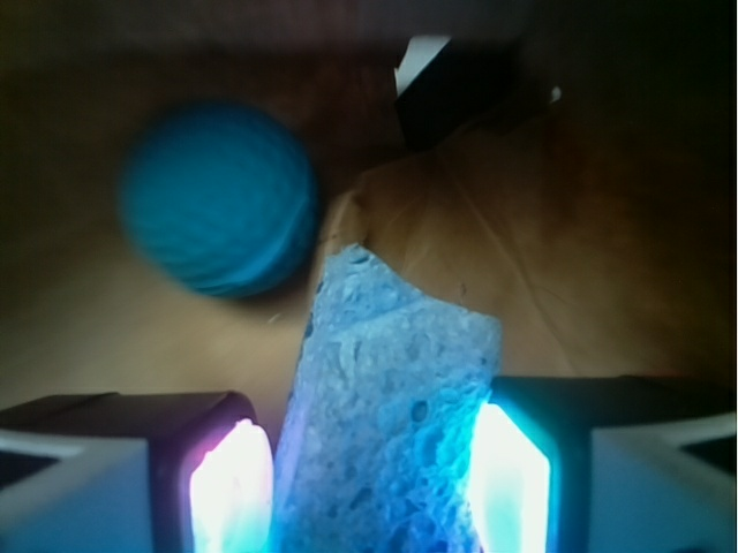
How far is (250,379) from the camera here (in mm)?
108

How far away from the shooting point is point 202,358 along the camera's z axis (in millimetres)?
109

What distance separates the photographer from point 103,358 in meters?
0.11

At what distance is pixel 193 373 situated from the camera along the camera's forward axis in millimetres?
108

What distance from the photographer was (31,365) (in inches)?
3.97

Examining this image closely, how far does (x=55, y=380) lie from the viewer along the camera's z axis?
0.10 meters

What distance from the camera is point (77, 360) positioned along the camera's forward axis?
105 mm

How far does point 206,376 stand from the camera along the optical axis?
0.11 meters

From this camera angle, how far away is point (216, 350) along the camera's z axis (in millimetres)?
110

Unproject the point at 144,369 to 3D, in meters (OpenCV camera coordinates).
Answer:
(-0.060, 0.025, 0.108)
